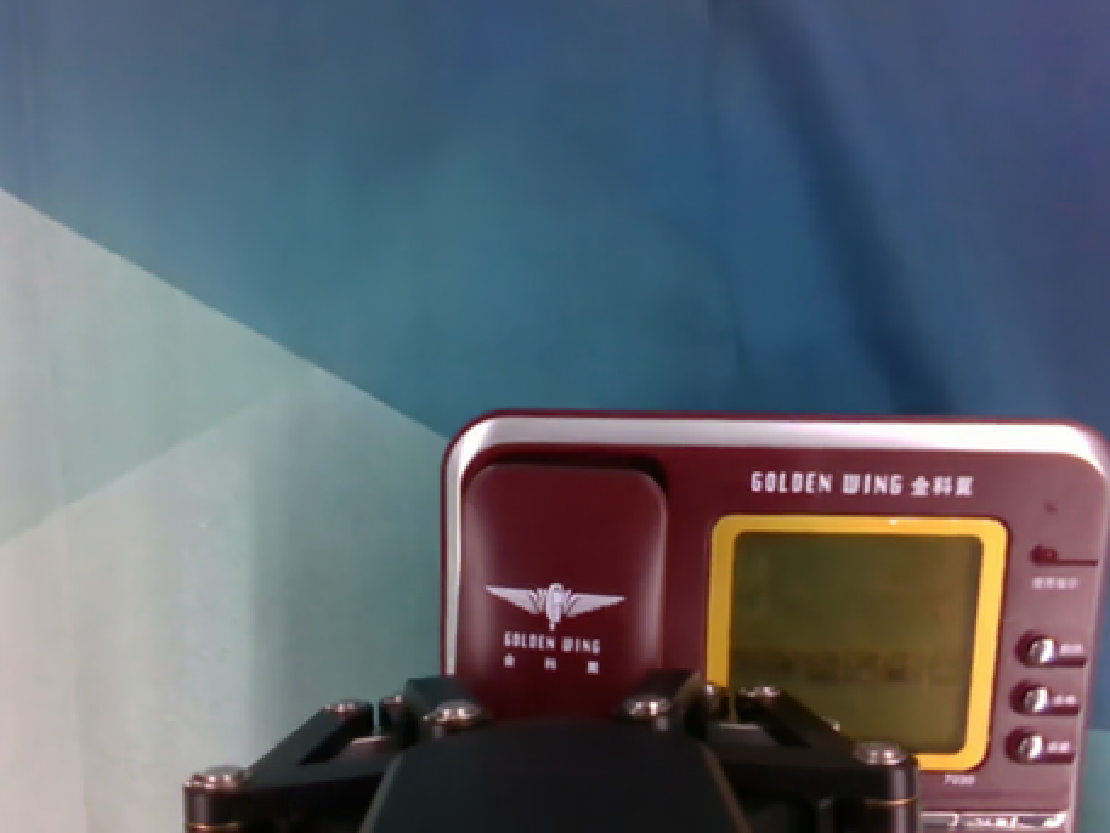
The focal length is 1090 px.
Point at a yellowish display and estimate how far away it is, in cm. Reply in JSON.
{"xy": [853, 622], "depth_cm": 27.7}
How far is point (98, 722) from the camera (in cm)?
33.4
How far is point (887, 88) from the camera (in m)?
0.344
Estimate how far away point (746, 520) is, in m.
0.272
